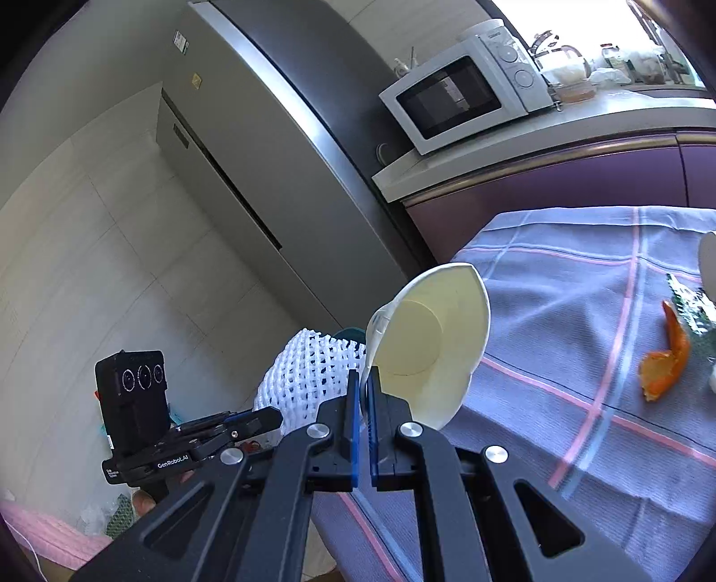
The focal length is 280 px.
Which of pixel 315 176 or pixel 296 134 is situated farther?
pixel 315 176

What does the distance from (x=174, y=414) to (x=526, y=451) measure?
1397 millimetres

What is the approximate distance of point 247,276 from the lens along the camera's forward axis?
56.23 inches

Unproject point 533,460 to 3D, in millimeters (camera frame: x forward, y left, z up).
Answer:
(124, -105, -91)

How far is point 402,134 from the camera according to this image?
31.64 inches

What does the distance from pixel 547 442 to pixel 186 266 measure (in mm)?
1530

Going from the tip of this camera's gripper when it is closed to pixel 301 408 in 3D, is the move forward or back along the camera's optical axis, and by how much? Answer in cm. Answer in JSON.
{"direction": "forward", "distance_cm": 6.4}

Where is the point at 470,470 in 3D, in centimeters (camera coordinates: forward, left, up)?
(6.6, -3.2, -4.7)

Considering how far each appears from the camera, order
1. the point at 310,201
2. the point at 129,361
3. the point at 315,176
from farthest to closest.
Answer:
the point at 310,201 > the point at 315,176 > the point at 129,361

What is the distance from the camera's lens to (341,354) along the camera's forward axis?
0.206 metres

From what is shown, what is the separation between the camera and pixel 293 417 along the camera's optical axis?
0.633 feet

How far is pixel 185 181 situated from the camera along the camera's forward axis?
112.2 cm

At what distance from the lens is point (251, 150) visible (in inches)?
27.73

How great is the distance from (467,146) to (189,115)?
39.79 inches

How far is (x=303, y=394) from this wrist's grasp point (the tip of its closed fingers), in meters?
0.085

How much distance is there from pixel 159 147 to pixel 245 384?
4.781 ft

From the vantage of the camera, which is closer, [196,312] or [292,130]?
[292,130]

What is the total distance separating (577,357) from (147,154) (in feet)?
6.036

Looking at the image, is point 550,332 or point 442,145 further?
point 442,145

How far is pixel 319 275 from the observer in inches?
40.71

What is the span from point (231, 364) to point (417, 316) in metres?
1.452

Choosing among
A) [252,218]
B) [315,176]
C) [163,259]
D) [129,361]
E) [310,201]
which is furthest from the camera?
[163,259]

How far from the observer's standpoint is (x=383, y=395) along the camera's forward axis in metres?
0.102

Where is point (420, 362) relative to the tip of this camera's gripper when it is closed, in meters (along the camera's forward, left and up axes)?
(0.028, -0.035, 0.006)

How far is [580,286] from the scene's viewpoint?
0.185 metres

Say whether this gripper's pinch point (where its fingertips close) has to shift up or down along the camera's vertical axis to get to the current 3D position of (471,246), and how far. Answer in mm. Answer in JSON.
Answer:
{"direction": "up", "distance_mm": 127}

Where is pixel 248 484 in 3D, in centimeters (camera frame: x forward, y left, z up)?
(6.3, 3.2, -5.0)
